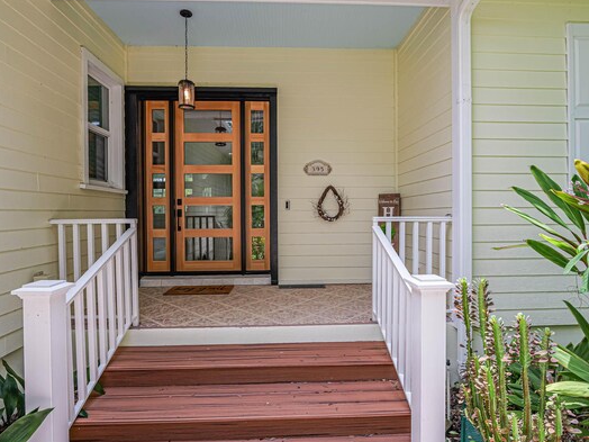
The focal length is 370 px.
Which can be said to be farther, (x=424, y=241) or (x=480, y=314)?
(x=424, y=241)

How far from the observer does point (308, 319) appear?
296 cm

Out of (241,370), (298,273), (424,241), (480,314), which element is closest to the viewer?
(480,314)

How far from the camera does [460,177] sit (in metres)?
2.78

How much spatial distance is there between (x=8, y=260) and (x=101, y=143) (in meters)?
1.84

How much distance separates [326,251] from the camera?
4.46m

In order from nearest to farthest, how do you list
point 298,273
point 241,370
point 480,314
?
point 480,314 → point 241,370 → point 298,273

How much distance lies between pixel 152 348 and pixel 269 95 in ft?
9.71

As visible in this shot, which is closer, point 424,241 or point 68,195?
point 68,195

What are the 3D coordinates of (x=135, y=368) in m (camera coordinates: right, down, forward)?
(-1.05, 0.98, 2.48)

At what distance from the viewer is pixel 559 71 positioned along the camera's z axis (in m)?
2.86

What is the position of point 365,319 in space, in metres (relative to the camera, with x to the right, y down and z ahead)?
(0.57, 0.79, 2.94)

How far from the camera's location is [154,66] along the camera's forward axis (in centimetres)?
431

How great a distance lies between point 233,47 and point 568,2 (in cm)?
323

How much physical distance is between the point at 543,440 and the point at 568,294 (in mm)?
1715

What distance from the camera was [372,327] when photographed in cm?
281

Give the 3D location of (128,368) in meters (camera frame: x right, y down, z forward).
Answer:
(-1.10, 0.97, 2.48)

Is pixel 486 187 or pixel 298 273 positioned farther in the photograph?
pixel 298 273

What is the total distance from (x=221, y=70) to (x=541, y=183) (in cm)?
352

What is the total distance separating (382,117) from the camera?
4401mm

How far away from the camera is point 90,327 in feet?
7.56

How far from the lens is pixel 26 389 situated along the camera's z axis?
186 centimetres

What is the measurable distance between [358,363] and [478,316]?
33.5 inches
